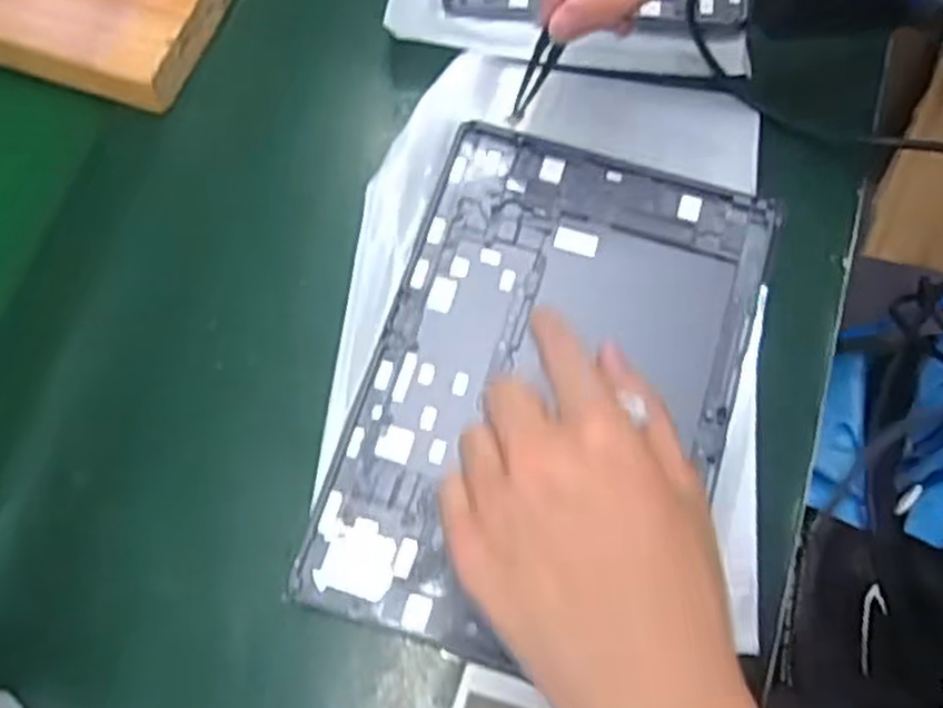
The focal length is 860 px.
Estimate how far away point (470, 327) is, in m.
0.40
